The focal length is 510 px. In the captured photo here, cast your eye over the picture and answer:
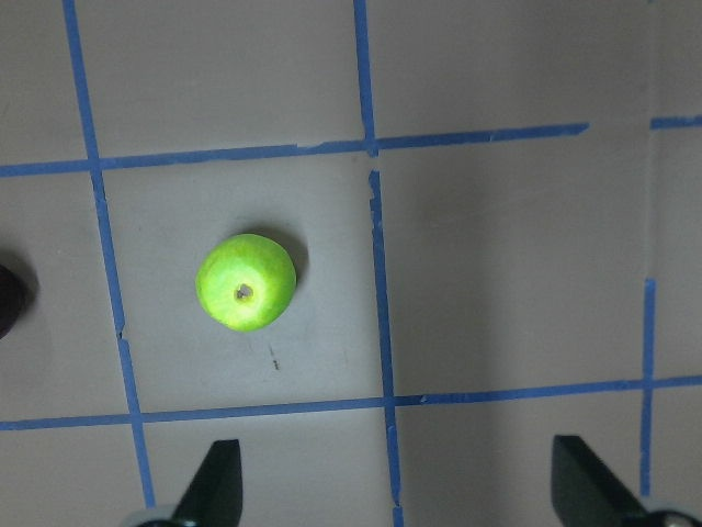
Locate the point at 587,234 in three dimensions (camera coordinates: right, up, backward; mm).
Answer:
(205, 27, -447)

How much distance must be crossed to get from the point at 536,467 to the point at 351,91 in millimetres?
390

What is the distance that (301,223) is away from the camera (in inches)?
17.63

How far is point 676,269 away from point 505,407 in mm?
197

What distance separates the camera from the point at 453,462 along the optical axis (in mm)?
490

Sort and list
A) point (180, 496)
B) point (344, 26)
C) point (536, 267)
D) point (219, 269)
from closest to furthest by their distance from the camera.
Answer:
point (219, 269) → point (344, 26) → point (536, 267) → point (180, 496)

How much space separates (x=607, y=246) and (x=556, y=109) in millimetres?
128

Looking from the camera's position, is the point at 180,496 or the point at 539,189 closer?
the point at 539,189

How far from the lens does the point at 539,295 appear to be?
0.458 metres

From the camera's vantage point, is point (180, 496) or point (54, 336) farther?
point (180, 496)

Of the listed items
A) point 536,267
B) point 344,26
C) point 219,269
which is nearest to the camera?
point 219,269

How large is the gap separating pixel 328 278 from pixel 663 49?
0.339 metres

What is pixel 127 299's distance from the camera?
0.462 meters

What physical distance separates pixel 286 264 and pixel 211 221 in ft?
0.287

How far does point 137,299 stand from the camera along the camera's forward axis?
0.462m

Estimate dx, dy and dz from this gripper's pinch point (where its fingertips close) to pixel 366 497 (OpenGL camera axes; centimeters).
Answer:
(0.0, -17.0, -33.8)

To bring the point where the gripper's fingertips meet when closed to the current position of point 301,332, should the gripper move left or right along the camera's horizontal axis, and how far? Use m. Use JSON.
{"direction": "left", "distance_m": 0.061}

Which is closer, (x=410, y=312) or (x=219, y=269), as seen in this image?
(x=219, y=269)

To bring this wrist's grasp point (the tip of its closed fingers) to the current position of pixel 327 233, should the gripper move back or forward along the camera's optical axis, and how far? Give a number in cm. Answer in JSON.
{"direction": "forward", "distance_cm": 28.9}

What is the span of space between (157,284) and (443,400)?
28.4 centimetres

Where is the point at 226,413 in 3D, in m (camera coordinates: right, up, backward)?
(-0.121, -0.140, -0.482)

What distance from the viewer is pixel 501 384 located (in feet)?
1.557

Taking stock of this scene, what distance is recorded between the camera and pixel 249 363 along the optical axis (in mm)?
473

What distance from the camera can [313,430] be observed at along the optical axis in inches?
19.09

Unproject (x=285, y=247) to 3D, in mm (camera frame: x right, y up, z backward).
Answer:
(-61, 16, -452)

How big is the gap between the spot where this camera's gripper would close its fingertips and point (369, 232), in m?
0.301

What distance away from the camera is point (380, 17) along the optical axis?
415 mm
